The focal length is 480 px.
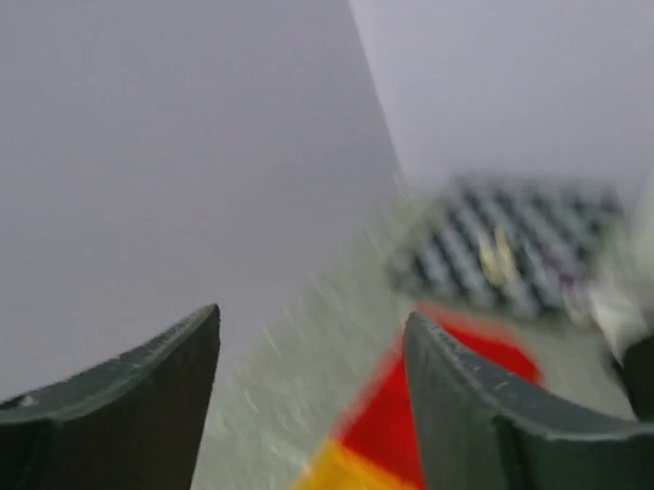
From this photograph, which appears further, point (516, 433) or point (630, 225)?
point (630, 225)

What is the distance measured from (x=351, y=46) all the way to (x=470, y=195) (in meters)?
0.402

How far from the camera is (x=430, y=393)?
4.36 inches

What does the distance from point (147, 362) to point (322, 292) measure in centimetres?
90.4

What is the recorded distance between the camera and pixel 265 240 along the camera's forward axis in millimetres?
877

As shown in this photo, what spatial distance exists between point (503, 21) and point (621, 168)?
0.321 meters

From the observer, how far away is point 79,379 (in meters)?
0.089

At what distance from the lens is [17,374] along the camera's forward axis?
0.630m

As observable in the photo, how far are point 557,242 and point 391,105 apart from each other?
45.0 cm

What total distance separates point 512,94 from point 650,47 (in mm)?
219

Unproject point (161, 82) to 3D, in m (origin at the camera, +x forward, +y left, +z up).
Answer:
(0.702, 0.242, 0.237)

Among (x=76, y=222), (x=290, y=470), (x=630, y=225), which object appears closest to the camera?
(x=76, y=222)

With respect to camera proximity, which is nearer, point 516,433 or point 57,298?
point 516,433

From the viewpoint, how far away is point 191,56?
28.61 inches

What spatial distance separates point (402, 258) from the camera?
100.8cm

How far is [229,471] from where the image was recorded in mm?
755

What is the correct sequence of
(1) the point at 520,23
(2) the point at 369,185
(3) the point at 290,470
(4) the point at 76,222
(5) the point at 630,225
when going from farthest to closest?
(2) the point at 369,185 > (5) the point at 630,225 > (1) the point at 520,23 > (3) the point at 290,470 > (4) the point at 76,222

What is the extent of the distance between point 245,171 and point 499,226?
51.9 cm

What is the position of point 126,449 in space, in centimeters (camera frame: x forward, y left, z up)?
(8.3, 3.6, -3.6)

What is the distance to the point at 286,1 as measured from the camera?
823 millimetres

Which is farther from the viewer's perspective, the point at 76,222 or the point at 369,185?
the point at 369,185

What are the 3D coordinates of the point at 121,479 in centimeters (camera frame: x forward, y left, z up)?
(8.1, 3.6, -4.1)

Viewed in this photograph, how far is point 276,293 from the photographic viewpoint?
916 mm
